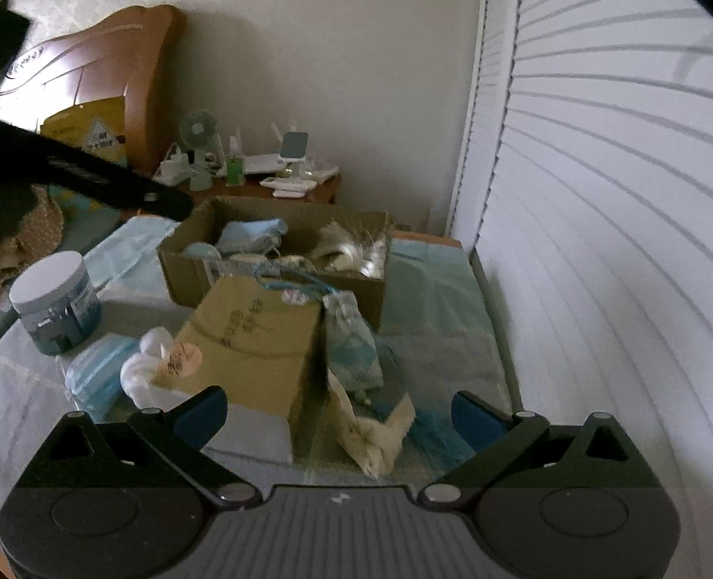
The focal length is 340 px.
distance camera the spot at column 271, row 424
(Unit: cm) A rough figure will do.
~18 cm
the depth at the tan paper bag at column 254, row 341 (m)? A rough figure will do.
~0.22 m
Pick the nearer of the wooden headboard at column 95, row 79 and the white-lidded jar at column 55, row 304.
The white-lidded jar
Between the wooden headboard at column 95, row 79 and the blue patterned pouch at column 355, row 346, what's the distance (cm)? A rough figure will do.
~120 cm
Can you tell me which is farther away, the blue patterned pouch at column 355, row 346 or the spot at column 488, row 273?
The spot at column 488, row 273
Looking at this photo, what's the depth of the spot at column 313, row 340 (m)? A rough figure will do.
~0.24 m
